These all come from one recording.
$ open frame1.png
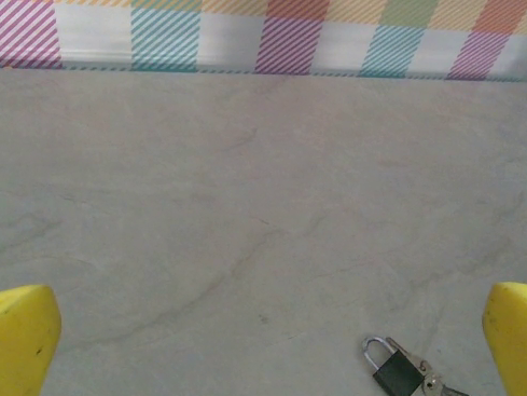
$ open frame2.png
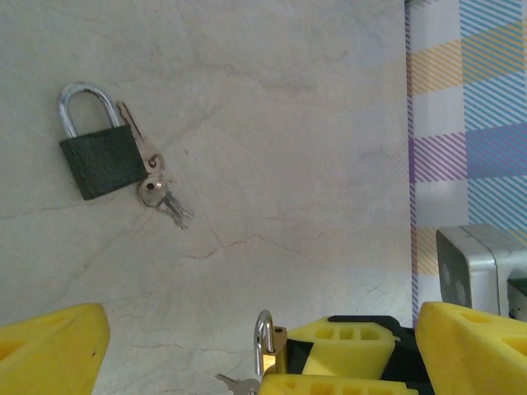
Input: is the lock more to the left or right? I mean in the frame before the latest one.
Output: Right
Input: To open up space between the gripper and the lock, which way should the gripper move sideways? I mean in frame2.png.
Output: Right
